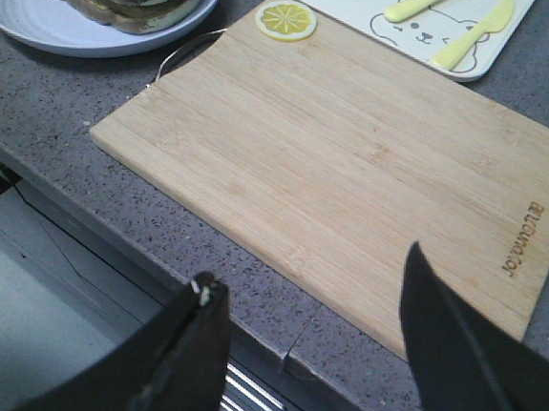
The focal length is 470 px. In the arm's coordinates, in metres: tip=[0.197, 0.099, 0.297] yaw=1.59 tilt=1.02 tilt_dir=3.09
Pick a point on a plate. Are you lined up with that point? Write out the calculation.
Plate: pixel (39, 20)
Where the gripper would land, going straight down: below the picture
Offset right in the picture ≈ -0.233 m
Offset up in the picture ≈ 0.341 m
Picture right, in the arm's axes = (cos(yaw), sin(yaw)) = (cos(1.59), sin(1.59)) = (-0.019, 1.000)
Picture up, in the arm's axes = (-sin(yaw), cos(yaw)) = (-1.000, -0.019)
Move = offset right * picture right + offset up * picture up = -0.233 * (-0.019, 1.000) + 0.341 * (-1.000, -0.019) = (-0.337, -0.239) m
Target = tip + move = (0.197, 0.099) + (-0.337, -0.239) = (-0.140, -0.140) m
Length of the move = sqrt((-0.337)^2 + (-0.239)^2) = 0.413 m
Lined up (within 0.02 m)? 0.413 >= 0.02, so no
